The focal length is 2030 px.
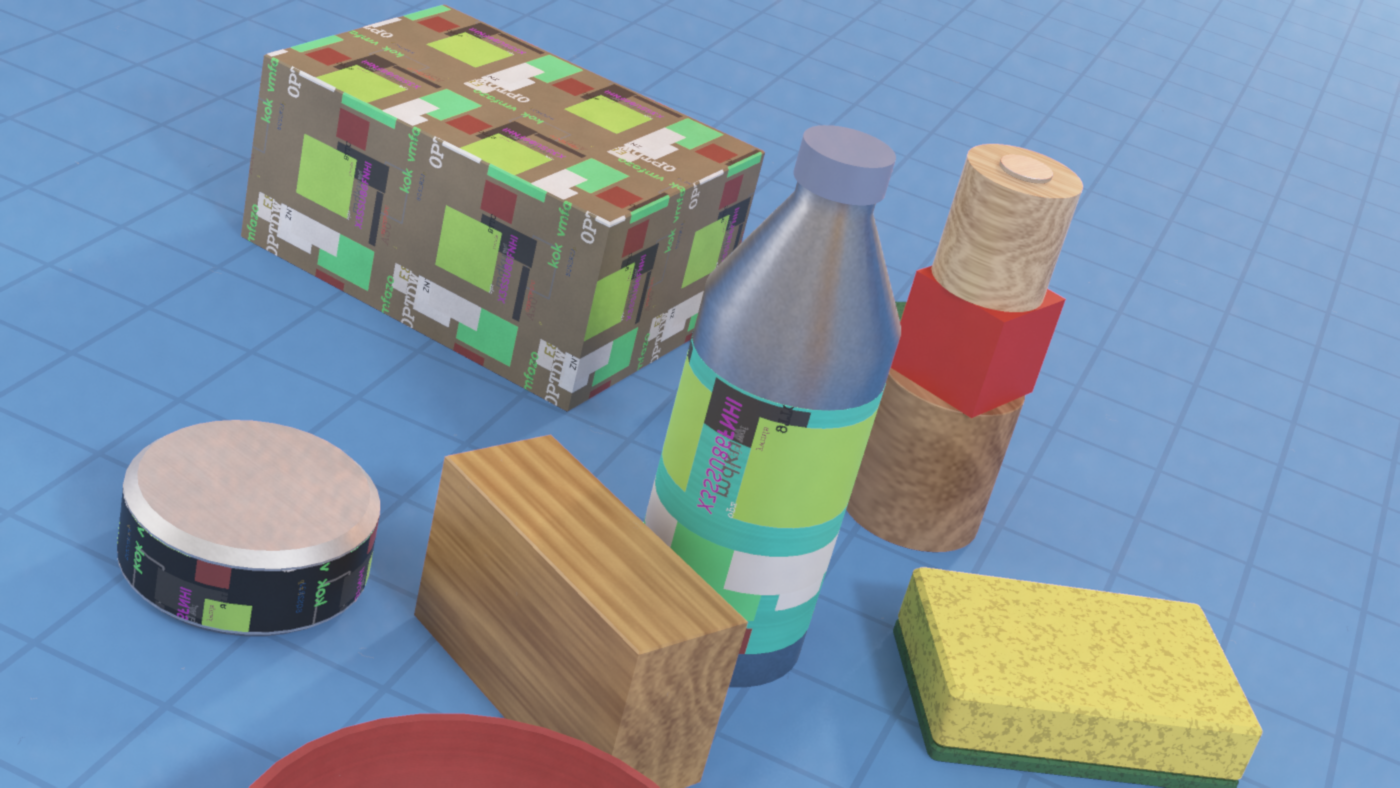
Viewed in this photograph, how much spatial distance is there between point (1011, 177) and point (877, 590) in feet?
0.539

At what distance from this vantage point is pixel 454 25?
934mm

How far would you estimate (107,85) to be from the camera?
39.48 inches

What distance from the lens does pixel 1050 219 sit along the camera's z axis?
29.17 inches

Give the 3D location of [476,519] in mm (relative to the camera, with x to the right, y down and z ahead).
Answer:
(-72, 41, 655)

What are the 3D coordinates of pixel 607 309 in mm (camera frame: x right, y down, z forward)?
(-38, -34, 823)

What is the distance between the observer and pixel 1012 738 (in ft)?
2.263

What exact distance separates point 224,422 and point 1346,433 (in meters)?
0.553

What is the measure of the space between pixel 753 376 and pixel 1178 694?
196mm

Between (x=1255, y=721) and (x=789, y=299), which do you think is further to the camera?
(x=1255, y=721)

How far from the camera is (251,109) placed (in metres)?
1.017

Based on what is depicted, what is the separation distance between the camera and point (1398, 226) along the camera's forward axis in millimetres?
1247

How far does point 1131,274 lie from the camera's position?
1090mm

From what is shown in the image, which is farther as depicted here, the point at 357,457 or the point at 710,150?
the point at 710,150

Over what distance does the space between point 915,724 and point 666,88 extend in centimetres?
55.2

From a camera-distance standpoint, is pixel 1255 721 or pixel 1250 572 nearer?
pixel 1255 721

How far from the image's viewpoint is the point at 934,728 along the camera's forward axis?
691 mm
